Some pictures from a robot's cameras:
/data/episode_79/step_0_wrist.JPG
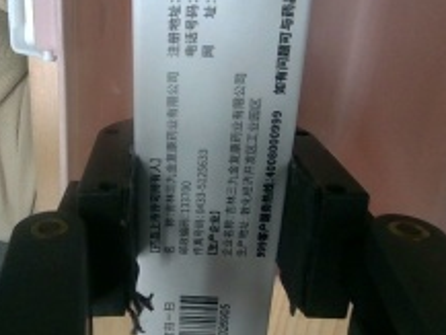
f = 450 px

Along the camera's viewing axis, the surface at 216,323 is 106 millimetres out.
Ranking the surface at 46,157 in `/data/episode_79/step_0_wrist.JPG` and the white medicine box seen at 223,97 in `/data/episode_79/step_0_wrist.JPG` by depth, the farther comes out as the surface at 46,157 in `/data/episode_79/step_0_wrist.JPG`.
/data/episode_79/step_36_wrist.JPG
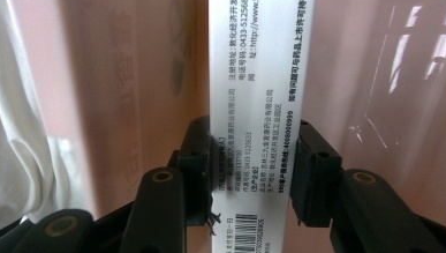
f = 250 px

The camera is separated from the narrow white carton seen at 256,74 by 79 millimetres.
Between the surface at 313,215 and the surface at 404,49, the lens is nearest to the surface at 313,215.
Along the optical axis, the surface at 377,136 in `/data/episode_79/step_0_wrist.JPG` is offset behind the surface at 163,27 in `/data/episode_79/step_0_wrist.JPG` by 225 millimetres.
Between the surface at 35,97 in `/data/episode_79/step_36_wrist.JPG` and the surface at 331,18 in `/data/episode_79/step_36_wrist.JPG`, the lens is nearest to the surface at 331,18 in `/data/episode_79/step_36_wrist.JPG`.
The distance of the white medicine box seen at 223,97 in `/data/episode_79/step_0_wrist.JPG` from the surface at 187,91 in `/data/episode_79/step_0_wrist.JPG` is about 7 millimetres.
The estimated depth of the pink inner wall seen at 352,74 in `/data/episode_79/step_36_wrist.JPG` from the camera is 160 millimetres.
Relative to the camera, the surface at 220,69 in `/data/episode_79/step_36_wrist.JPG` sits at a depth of 79 millimetres.
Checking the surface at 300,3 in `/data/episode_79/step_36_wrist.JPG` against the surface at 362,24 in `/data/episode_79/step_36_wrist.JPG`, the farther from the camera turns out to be the surface at 362,24 in `/data/episode_79/step_36_wrist.JPG`.
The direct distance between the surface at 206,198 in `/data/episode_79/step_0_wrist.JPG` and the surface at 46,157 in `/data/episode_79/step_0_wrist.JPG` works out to 249 millimetres.
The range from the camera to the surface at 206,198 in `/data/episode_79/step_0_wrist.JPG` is 91 millimetres.
